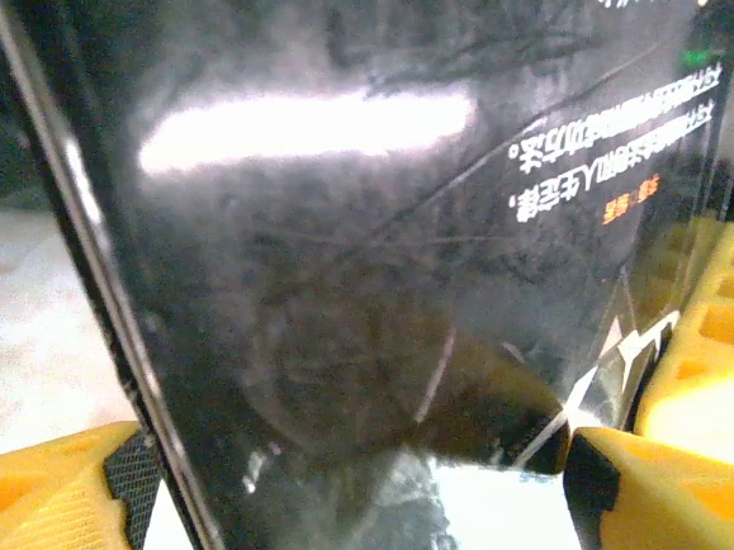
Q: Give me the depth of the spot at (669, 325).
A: 115 mm
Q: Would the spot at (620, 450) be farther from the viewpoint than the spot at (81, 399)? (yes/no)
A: No
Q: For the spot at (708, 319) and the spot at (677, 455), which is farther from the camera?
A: The spot at (708, 319)
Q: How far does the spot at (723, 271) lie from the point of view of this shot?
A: 126 mm
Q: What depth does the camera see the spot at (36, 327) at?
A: 265 mm
